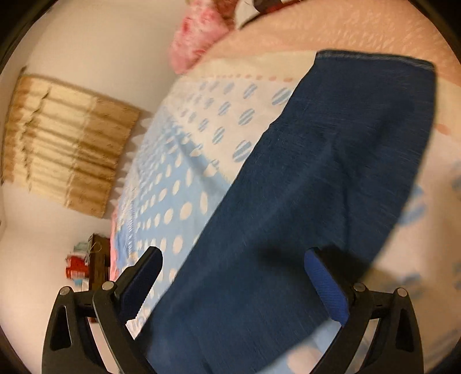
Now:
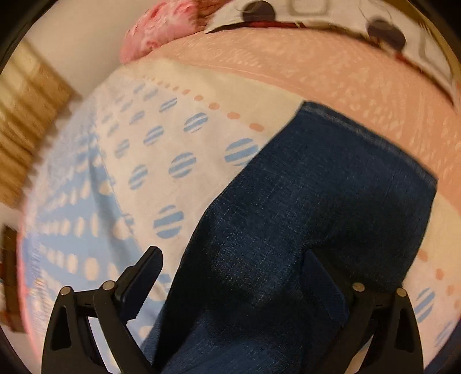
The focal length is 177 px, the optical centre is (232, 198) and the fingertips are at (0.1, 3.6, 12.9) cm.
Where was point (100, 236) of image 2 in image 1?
[193, 180]
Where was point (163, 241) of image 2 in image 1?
[239, 163]
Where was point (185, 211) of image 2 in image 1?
[252, 140]
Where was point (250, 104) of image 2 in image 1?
[282, 68]
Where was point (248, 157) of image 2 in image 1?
[286, 98]
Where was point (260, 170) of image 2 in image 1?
[294, 101]
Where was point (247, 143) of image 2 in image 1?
[284, 90]
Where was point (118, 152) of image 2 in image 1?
[201, 128]
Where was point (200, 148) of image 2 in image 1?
[256, 103]
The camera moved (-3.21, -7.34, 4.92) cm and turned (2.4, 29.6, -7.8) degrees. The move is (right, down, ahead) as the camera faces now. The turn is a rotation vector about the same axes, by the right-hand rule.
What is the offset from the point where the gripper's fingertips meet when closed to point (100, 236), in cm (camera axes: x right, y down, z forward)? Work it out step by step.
Same point in image 1: (193, 180)
Lens distortion: too large to triangulate
Estimated depth ≈ 16.0 cm
Right of the camera ≈ -15.2 cm
Down from the camera ≈ 4.4 cm
Offset = (right, down, depth) - fingertips = (-15.2, 4.4, 16.0) - (0.1, 3.6, 12.9) = (-15.3, 0.8, 3.1) cm
Between the fingers? no
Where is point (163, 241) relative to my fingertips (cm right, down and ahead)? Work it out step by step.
Same point in image 1: (239, 163)
Lens distortion: small
Corrected for the turn = (239, 163) rotated by (-2.4, -29.6, 7.8) degrees = (146, 162)
Shift in y = 162 - 241 = -79 px
Pixels from centre = 162 - 198 = -36 px
Depth = (focal length × move down - pixels from centre × move ahead) / shift = (177 × (-7.34) - (-36) × 4.92) / (-79) = (-1299.18 - (-177.12)) / (-79) = -1122.06 / (-79) = 14.2 cm
Right of the camera ≈ -5.9 cm
Down from the camera ≈ 3.8 cm
Offset = (right, down, depth) - fingertips = (-5.9, 3.8, 14.2) - (0.1, 3.6, 12.9) = (-6.0, 0.2, 1.3) cm
Between the fingers? no
